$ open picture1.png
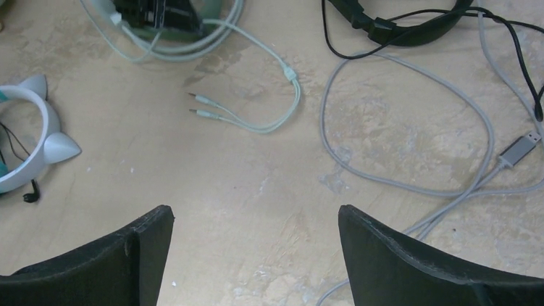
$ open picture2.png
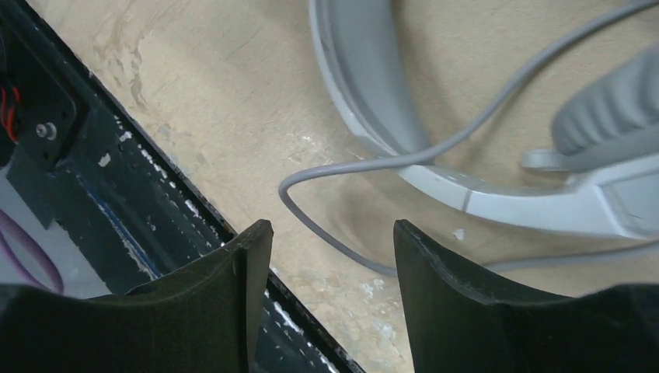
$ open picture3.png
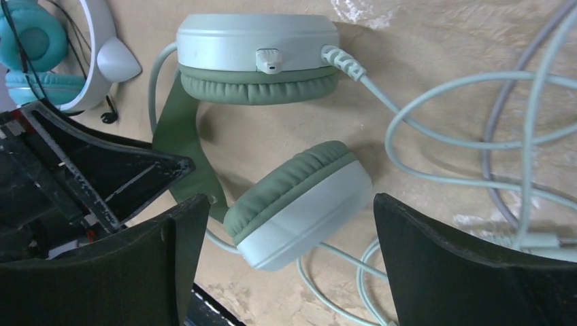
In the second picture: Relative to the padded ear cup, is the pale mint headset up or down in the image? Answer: down
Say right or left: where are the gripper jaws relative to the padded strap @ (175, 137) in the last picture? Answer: right
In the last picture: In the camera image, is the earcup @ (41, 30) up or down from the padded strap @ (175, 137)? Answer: up
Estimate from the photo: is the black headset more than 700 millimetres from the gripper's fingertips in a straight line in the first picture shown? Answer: no
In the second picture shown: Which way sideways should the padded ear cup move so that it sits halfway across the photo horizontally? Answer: left
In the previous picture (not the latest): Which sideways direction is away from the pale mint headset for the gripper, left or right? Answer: left
